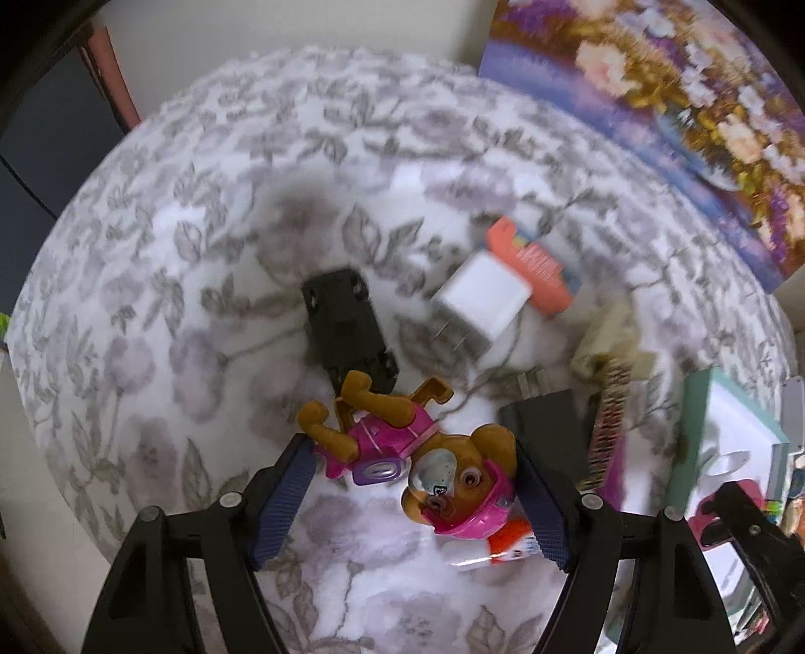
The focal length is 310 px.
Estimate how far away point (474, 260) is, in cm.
16.5
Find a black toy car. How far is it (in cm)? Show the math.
Location: (345, 332)
Edge pixels: (316, 349), (377, 324)
Apparent size = √((377 − 316)² + (349 − 324)²) = 66 px
Physical size ≈ 3.4 cm
Depth = focal length × physical size / apparent size = 310 × 3.4 / 66 = 16.0 cm
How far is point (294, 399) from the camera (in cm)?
16.4
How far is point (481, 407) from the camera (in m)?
0.169
